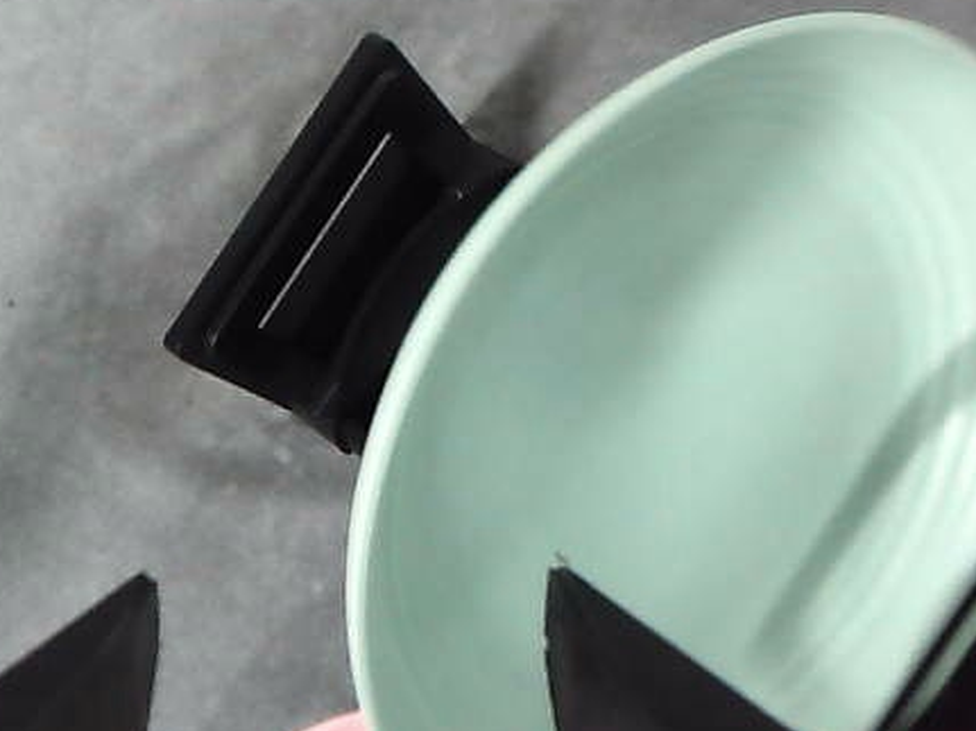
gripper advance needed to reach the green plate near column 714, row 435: 112 mm
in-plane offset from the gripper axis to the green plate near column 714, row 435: right by 85 mm / down by 30 mm
